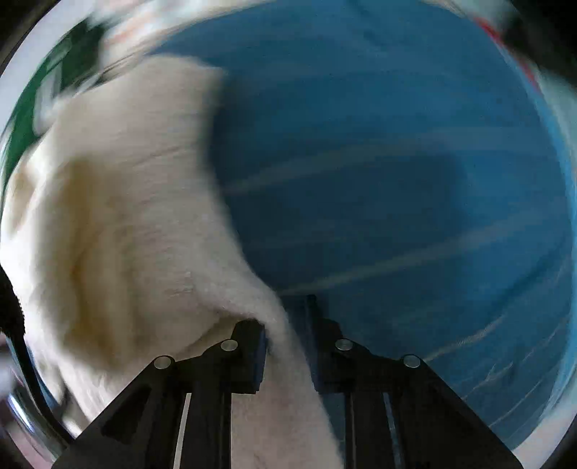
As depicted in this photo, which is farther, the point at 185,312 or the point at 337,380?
the point at 185,312

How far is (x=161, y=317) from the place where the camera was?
10.9 cm

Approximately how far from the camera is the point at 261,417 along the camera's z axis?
0.096 metres

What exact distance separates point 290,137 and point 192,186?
0.060 meters

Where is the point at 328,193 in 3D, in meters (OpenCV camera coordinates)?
(0.019, -0.025, 0.106)

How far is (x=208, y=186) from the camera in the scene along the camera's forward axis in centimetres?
11.3

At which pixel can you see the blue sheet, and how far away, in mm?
(396,180), 101 mm

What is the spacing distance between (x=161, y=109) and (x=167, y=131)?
0.066 ft

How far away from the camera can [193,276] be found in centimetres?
11.1

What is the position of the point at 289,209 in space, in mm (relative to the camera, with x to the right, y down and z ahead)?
(0, -17, 108)

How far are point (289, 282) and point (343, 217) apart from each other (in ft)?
0.135

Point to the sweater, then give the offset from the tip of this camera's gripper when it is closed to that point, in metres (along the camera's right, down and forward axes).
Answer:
(119, 216), offset (-0.110, -0.055, -0.017)

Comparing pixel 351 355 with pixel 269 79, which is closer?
pixel 351 355

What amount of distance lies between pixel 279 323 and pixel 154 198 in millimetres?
101

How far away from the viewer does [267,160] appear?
0.109 metres

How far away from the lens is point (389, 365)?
6.2 centimetres

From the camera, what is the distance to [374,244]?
10.3 centimetres

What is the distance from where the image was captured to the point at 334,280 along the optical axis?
106 millimetres

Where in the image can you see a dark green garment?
[39,105]
